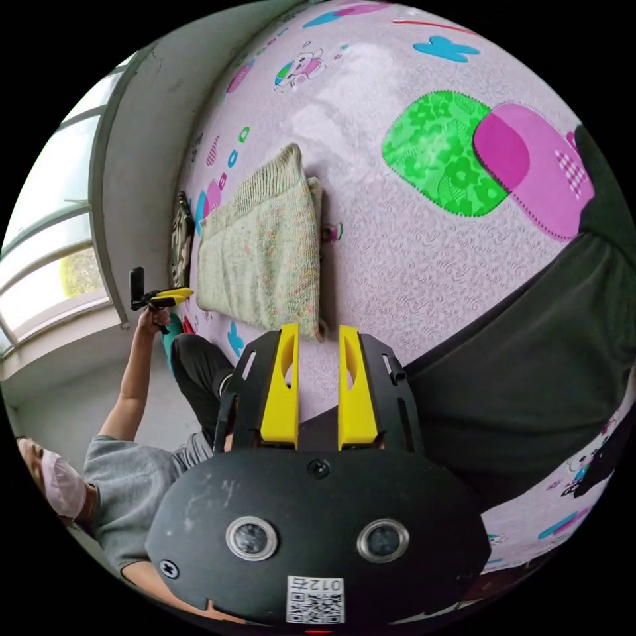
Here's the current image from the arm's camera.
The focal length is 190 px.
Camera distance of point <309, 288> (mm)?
It's roughly 246 mm from the lens.
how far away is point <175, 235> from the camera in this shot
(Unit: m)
Estimated at 0.750 m.
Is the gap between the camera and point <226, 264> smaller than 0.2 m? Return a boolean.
False
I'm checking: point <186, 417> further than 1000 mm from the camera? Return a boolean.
True
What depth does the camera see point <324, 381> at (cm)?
33.8 cm from the camera.
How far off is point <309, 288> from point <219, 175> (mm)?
Looks like 522 mm.
